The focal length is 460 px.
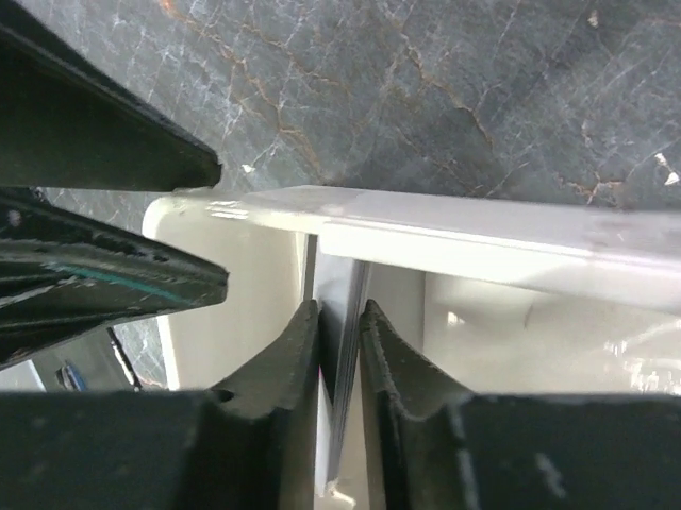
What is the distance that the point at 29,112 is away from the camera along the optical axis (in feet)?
0.343

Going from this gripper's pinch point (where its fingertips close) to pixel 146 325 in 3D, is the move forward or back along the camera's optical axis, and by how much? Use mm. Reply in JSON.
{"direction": "forward", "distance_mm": 118}

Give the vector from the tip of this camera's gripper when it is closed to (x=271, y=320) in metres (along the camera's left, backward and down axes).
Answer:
(0.025, -0.018, 0.007)

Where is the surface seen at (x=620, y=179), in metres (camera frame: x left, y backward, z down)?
(-0.078, -0.126, -0.021)

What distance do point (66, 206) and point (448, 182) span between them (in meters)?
0.250

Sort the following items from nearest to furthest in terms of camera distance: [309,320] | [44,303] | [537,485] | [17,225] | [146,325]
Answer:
[537,485]
[17,225]
[44,303]
[309,320]
[146,325]

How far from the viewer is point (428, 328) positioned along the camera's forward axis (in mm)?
164

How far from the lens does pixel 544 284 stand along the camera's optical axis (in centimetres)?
7.9

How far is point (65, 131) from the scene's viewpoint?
0.111 m

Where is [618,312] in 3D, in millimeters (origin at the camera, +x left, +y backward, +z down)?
(-79, -129, 17)

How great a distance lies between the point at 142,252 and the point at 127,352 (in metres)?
0.219

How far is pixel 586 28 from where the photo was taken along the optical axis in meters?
0.123

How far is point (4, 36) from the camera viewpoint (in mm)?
91

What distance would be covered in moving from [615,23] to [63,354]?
365 mm

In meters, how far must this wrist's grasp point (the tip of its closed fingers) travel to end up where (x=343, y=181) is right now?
0.052

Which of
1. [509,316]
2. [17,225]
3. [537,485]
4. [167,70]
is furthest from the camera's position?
[167,70]

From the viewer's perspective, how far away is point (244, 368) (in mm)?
91

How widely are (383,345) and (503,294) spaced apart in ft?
0.199

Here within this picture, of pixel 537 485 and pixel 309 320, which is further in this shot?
pixel 309 320

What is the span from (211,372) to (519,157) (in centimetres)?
11.8

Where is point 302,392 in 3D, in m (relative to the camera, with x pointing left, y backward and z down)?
(0.006, -0.079, 0.024)

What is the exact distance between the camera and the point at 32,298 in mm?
96

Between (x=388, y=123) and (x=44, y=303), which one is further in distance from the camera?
(x=388, y=123)

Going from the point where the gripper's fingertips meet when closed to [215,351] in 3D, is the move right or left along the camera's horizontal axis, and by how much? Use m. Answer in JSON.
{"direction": "left", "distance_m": 0.041}

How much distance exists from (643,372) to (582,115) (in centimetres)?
7.5

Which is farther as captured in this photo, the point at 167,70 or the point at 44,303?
the point at 167,70

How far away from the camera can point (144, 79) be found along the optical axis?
0.735 ft
